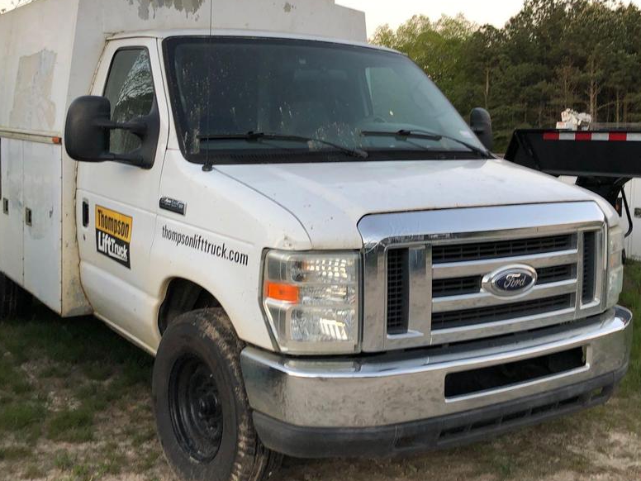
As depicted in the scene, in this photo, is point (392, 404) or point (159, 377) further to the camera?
point (159, 377)

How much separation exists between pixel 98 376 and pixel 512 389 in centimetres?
321

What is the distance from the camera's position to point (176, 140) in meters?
4.09

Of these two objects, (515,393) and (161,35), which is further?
(161,35)

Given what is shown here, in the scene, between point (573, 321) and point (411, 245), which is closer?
point (411, 245)

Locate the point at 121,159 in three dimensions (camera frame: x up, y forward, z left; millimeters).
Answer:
(431, 4291, 1058)

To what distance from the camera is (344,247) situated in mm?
3245

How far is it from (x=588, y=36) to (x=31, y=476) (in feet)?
190

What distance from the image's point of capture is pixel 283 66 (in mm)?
4607

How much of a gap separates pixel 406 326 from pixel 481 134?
239cm

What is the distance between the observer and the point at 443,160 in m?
4.40

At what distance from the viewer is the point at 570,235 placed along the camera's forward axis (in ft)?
12.5

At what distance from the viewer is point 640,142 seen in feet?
22.2

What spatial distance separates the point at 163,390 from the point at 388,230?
152 cm

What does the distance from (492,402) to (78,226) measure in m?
2.81

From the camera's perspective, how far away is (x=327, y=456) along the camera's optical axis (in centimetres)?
331

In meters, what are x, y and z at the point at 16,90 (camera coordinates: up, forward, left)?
(1.10, 5.92, 2.25)

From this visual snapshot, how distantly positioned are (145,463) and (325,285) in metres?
1.75

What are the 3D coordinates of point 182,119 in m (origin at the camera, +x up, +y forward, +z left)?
(0.62, 4.13, 0.70)

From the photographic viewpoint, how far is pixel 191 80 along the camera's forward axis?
4.31 metres

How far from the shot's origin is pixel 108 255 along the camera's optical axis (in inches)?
185
